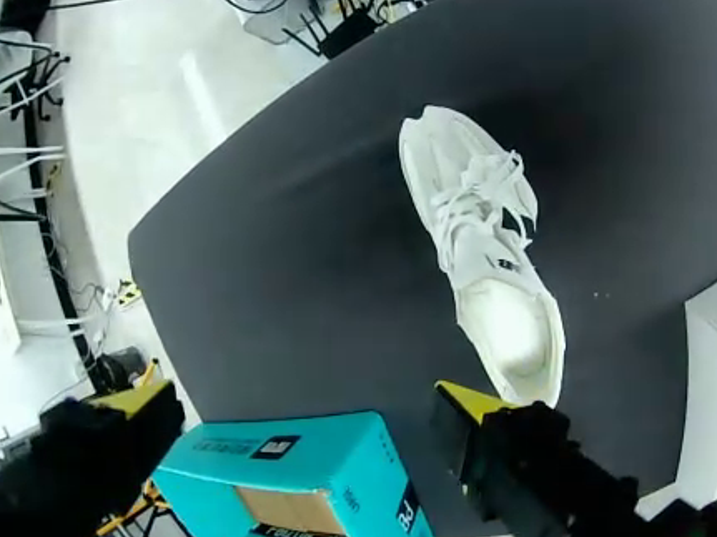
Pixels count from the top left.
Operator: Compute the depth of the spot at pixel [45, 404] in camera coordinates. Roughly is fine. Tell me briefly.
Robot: The camera is 69 inches from the spot at pixel [45, 404].
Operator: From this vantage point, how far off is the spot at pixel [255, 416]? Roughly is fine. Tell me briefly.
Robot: I'd say 21 inches.
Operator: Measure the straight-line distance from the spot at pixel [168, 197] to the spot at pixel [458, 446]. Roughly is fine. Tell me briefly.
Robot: Roughly 22 inches in a straight line.
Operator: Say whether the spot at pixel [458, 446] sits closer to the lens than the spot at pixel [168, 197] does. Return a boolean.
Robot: true
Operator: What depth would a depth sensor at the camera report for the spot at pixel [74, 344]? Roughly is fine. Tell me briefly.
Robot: Roughly 86 inches from the viewpoint.
